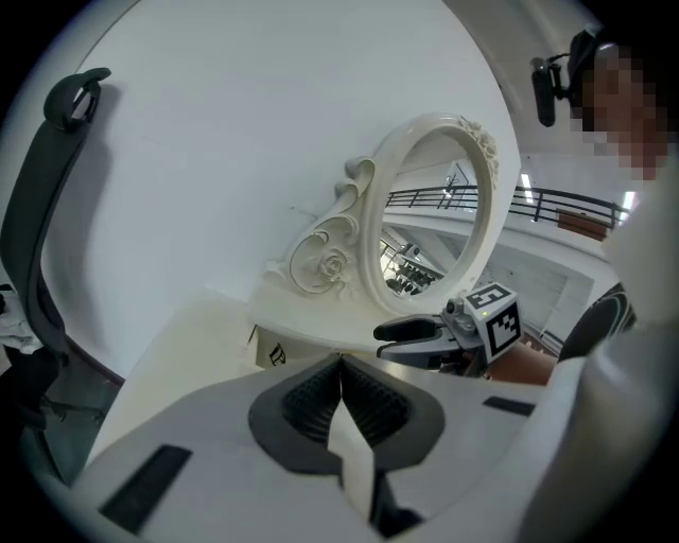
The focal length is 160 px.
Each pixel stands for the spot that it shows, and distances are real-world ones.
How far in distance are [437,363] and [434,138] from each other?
1.759 feet

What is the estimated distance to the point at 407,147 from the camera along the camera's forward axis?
0.963 feet

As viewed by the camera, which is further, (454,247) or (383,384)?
(454,247)

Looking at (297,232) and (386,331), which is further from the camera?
(297,232)

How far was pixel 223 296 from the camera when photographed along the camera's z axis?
1.078 feet

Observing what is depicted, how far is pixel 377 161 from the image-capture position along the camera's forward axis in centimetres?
29.7

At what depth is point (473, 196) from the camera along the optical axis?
307.1cm

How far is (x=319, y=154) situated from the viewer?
30.0cm

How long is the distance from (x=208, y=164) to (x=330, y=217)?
28.7 cm

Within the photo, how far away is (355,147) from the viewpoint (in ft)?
1.028

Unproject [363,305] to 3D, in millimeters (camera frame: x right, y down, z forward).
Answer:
(66, 88, 422)

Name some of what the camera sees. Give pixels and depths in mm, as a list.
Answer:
- drawer (272, 349): 254 mm

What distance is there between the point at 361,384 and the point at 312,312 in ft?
0.811

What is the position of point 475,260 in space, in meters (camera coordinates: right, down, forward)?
(0.536, -0.050, 0.514)

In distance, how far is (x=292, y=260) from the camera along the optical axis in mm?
317

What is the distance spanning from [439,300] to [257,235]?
60.6 cm

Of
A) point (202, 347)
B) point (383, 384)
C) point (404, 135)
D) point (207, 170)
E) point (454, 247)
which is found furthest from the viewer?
point (454, 247)

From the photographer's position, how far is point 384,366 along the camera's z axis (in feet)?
0.277
